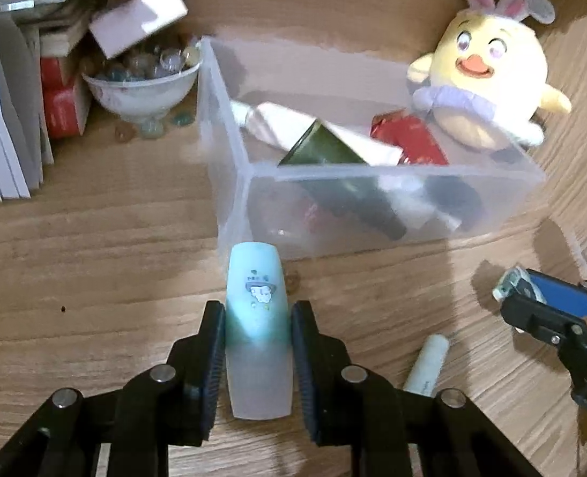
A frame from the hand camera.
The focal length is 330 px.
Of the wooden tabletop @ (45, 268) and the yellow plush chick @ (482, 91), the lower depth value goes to the wooden tabletop.
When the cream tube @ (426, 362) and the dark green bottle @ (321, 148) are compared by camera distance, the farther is the dark green bottle.
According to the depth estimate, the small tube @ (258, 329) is 114 millimeters from the camera.
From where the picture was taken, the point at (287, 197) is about 143 millimeters away.
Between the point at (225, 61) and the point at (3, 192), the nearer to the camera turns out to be the point at (3, 192).
